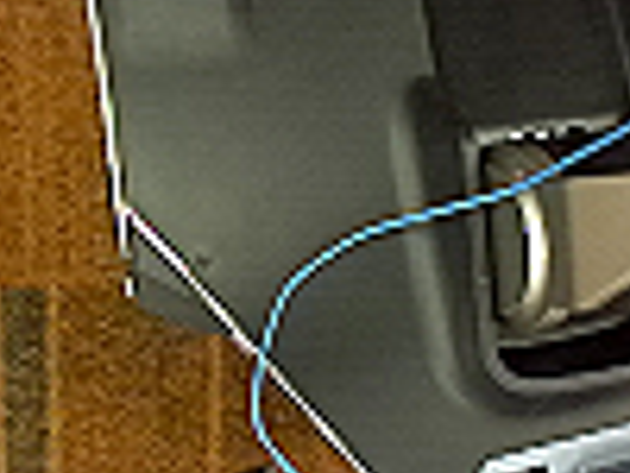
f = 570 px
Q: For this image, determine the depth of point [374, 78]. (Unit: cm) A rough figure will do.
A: It's roughly 40 cm from the lens.
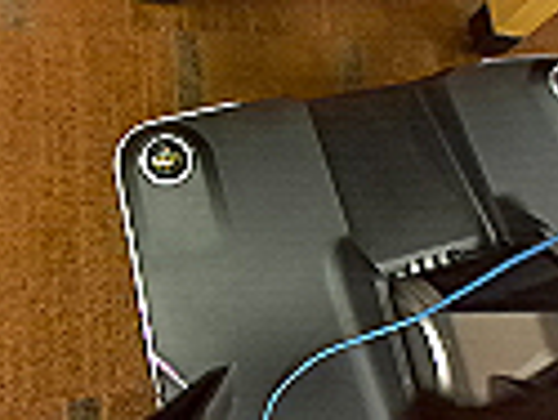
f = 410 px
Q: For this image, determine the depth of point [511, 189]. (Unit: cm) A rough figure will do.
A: It's roughly 48 cm from the lens.
